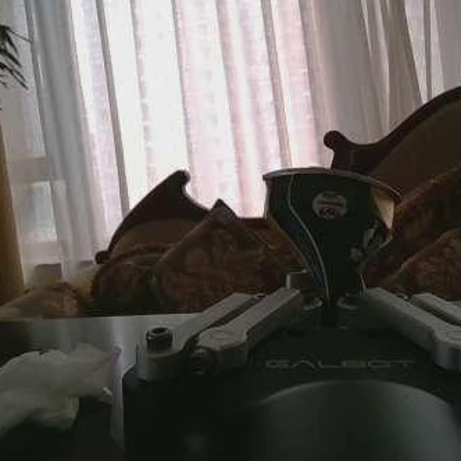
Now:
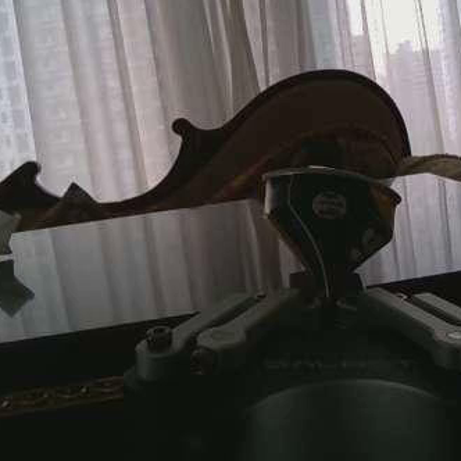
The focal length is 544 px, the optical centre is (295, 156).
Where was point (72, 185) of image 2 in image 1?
[218, 200]
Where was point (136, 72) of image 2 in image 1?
[288, 76]
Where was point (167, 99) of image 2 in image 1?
[320, 107]
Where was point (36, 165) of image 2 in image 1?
[186, 175]
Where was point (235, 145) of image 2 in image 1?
[393, 163]
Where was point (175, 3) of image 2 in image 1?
[331, 2]
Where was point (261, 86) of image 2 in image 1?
[423, 98]
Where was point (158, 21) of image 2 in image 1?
[313, 22]
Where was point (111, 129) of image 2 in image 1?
[261, 135]
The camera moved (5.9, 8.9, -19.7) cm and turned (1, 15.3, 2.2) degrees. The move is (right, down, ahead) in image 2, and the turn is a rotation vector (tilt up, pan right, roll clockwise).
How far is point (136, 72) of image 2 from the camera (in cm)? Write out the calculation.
Same point in image 1: (288, 76)
Lens distortion: small
Without the rotation = (288, 76) rotated by (-1, -15.3, -2.2) degrees = (136, 86)
Disparity in y = 86 - 72 = 14 px
Pixels from centre = 86 - 156 = -70 px
Depth = (focal length * move down - pixels from centre * move ahead) / disparity = (544 * 8.9 - (-70) * (-19.7)) / 14 = (4841.6 - 1379) / 14 = 3462.6 / 14 = 247.3 cm
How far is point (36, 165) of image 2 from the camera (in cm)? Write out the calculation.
Same point in image 1: (186, 175)
Lens distortion: small
Without the rotation = (186, 175) rotated by (-1, -15.3, -2.2) degrees = (23, 194)
Disparity in y = 194 - 165 = 29 px
Pixels from centre = 194 - 156 = 38 px
Depth = (focal length * move down - pixels from centre * move ahead) / disparity = (544 * 8.9 - 38 * (-19.7)) / 29 = (4841.6 - (-748.6)) / 29 = 5590.2 / 29 = 192.8 cm
